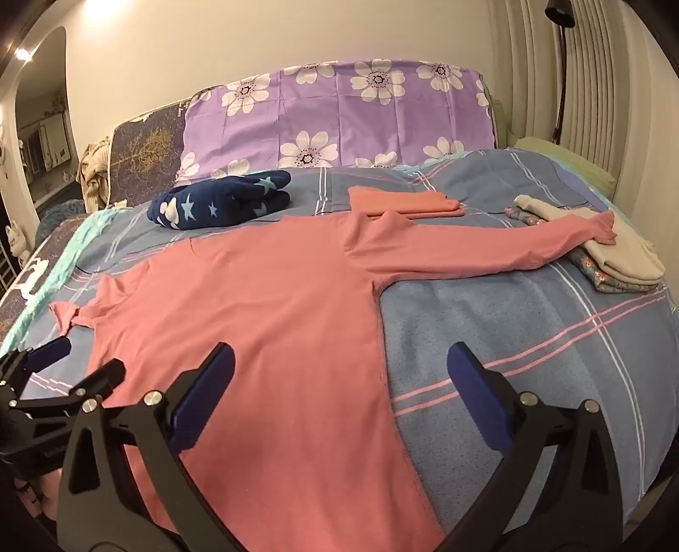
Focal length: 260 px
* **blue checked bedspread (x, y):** (531,323)
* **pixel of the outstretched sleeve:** (488,251)
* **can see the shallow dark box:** No
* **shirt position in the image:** (276,319)
